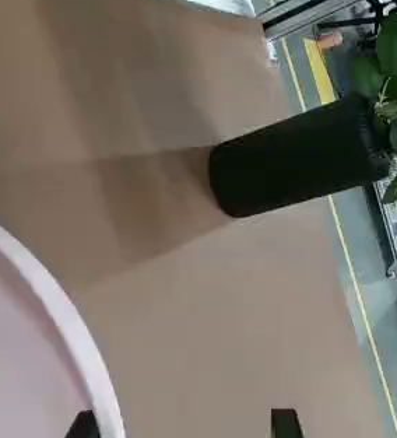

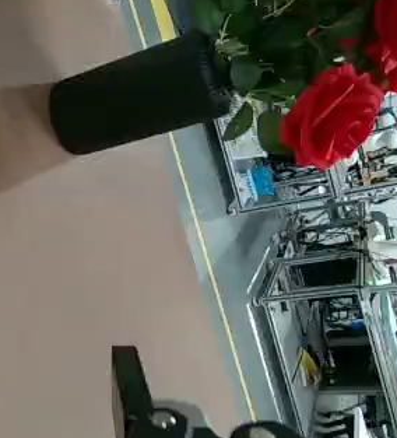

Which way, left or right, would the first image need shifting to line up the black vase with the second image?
Left.
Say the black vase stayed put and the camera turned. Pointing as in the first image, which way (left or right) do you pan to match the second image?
Right.
